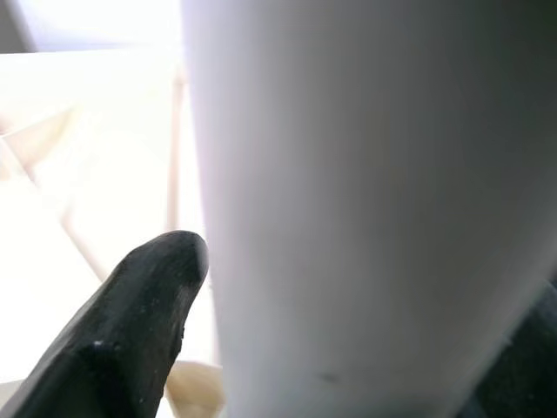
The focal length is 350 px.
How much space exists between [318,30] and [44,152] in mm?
279

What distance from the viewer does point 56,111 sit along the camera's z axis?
13.39 inches

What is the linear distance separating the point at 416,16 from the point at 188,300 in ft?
0.249

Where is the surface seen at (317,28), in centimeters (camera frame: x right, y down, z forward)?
(0.7, -3.1, 6.2)

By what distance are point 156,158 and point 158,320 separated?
235 millimetres

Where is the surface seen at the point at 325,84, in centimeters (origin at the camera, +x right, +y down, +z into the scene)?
(0.8, -2.1, 6.0)

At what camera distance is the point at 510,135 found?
0.134 ft

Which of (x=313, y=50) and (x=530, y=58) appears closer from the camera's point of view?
(x=530, y=58)

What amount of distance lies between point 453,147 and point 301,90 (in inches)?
1.34

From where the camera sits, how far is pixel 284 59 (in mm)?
74

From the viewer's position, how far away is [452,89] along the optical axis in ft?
0.136

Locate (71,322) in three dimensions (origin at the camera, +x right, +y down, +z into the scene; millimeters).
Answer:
(-46, 26, 77)

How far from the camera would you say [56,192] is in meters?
0.230

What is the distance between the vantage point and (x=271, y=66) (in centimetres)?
7.9

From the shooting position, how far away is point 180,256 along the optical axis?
0.256 feet

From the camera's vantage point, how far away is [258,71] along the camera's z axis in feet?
0.283

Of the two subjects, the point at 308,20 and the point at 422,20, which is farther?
the point at 308,20

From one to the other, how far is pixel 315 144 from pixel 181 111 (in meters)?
0.315

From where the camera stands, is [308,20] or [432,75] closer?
[432,75]

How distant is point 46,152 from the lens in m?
0.268
